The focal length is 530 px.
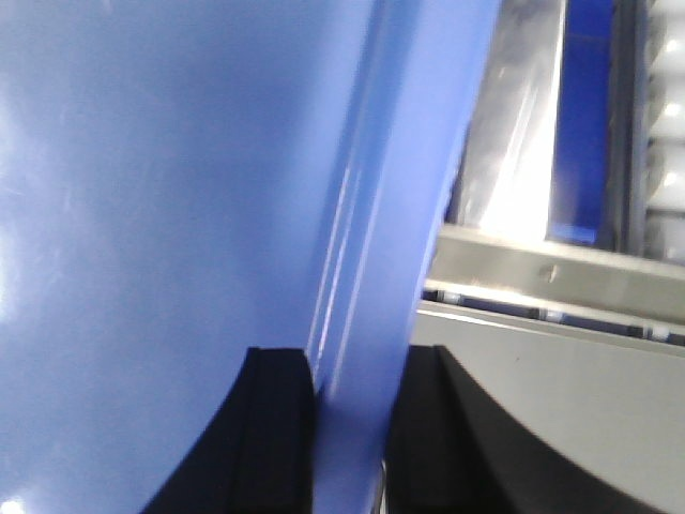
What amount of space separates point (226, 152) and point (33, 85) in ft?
0.209

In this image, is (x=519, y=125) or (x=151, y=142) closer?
(x=151, y=142)

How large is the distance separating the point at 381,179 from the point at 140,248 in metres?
0.103

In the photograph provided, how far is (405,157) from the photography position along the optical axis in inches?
3.96

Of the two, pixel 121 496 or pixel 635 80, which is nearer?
pixel 121 496

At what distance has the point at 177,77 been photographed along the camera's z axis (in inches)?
6.90

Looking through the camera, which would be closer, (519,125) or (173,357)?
(173,357)

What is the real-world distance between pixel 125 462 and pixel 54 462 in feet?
0.078

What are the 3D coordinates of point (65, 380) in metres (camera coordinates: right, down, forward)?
(-0.091, 0.047, 0.175)

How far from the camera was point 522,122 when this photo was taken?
229mm

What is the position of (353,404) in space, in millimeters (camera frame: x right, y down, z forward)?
(2, 30, 95)

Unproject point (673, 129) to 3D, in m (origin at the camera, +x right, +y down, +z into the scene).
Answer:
(0.151, -0.050, 0.242)

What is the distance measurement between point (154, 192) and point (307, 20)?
0.250 ft

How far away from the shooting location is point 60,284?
0.566ft

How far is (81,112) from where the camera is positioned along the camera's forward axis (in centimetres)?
17.0

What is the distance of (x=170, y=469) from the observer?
0.176 m

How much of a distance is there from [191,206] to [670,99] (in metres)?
0.218

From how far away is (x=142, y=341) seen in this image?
0.176m

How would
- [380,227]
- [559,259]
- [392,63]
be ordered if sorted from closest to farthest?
1. [380,227]
2. [392,63]
3. [559,259]

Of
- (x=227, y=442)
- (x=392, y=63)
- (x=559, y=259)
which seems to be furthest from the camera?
(x=559, y=259)

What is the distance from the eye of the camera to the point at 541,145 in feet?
0.749

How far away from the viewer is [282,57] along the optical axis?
17.9 centimetres

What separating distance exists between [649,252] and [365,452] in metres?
0.201
